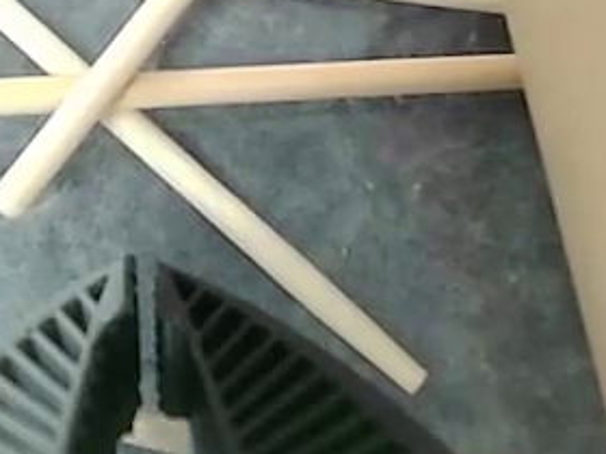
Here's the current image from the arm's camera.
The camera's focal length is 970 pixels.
Prompt: The point at (381, 202) and the point at (262, 366): which of them is farther from the lens?
Response: the point at (381, 202)

Prompt: The point at (109, 416) or the point at (3, 219), farther from camera?
Response: the point at (3, 219)

Prompt: Report the point-to-point distance between the point at (3, 219) and the point at (78, 388). I need it in millimeters. No need to be exact. Write numbers in words.
Response: sixty-one millimetres

Prompt: Where along the depth axis is the point at (78, 388), counting from the camera, in millimeters? No need to be exact. Write numbers in words.
Response: one hundred millimetres

Prompt: What's the camera's distance to the point at (477, 232), in millimeters? No need to be exact. Write numbers in words.
Response: one hundred fifty-eight millimetres

